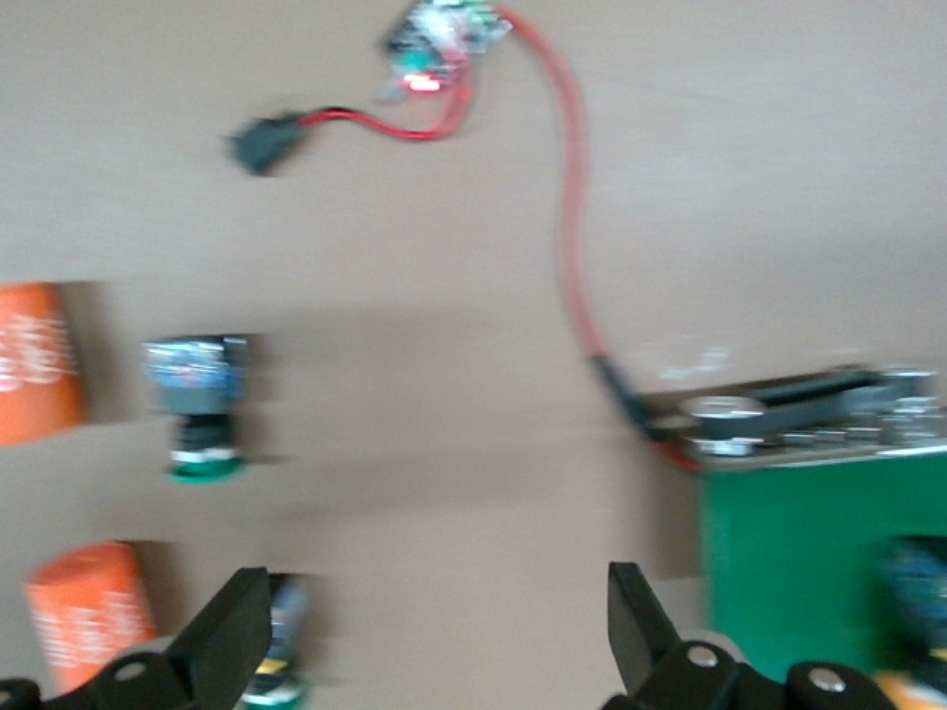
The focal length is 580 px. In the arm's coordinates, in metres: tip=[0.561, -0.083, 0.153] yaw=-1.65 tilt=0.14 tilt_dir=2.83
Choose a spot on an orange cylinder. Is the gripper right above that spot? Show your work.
Orange cylinder: pixel (40, 388)
Going straight down, the gripper lands at: (468, 406)
Gap right in the picture ≈ -0.220 m
Gap up in the picture ≈ 0.023 m
Picture right, in the arm's axes = (cos(yaw), sin(yaw)) = (cos(-1.65), sin(-1.65)) = (-0.079, -0.997)
Picture up, in the arm's axes = (-sin(yaw), cos(yaw)) = (0.997, -0.079)
Move = gap right × picture right + gap up × picture up = -0.220 × (-0.079, -0.997) + 0.023 × (0.997, -0.079) = (0.040, 0.218) m
Goal = tip + move = (0.561, -0.083) + (0.040, 0.218) = (0.601, 0.135) m
Distance to move = √(0.040² + 0.218²) = 0.222 m
Lined up (within 0.02 m)? 0.222 ≥ 0.02, so no
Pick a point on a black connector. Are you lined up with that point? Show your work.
Black connector: pixel (268, 139)
Going straight down, the gripper lands at: (468, 406)
Gap right in the picture ≈ -0.096 m
Gap up in the picture ≈ 0.144 m
Picture right, in the arm's axes = (cos(yaw), sin(yaw)) = (cos(-1.65), sin(-1.65)) = (-0.079, -0.997)
Picture up, in the arm's axes = (-sin(yaw), cos(yaw)) = (0.997, -0.079)
Move = gap right × picture right + gap up × picture up = -0.096 × (-0.079, -0.997) + 0.144 × (0.997, -0.079) = (0.151, 0.084) m
Goal = tip + move = (0.561, -0.083) + (0.151, 0.084) = (0.712, 0.001) m
Distance to move = √(0.151² + 0.084²) = 0.173 m
Lined up (within 0.02 m)? 0.173 ≥ 0.02, so no
